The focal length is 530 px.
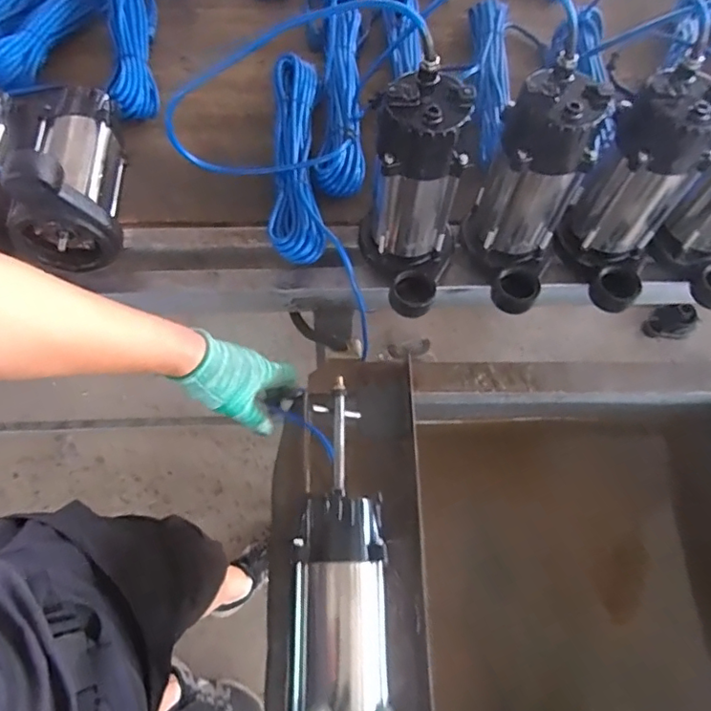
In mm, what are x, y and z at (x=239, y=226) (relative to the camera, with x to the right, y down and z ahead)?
(-158, -176, 727)

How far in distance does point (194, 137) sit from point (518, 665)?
33.75 inches

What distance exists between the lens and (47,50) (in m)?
0.811

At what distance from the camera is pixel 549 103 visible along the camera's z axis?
0.525 metres

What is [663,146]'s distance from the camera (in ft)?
1.752

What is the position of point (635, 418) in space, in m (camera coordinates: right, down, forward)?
(0.368, 0.082, 0.702)

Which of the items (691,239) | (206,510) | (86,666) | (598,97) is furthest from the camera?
(206,510)

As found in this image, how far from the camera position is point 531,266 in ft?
2.202

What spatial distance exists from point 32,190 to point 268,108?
0.373m

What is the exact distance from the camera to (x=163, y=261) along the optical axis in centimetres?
71.7

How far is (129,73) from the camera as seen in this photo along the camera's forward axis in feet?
2.512

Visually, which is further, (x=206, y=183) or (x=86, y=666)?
(x=206, y=183)

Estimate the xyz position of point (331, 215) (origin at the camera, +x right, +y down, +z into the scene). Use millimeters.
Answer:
(-34, -194, 741)

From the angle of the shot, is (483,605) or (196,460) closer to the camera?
(483,605)

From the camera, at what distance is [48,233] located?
2.129 feet

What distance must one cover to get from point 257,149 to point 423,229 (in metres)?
0.316

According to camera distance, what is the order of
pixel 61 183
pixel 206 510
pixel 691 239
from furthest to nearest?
pixel 206 510, pixel 691 239, pixel 61 183

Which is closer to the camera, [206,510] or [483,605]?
[483,605]

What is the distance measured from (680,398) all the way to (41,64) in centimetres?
102.2

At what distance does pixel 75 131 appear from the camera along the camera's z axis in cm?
67.5

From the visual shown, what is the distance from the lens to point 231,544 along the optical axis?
1288 millimetres

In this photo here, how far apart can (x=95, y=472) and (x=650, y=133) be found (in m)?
1.330

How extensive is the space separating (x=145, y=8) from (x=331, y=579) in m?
0.895
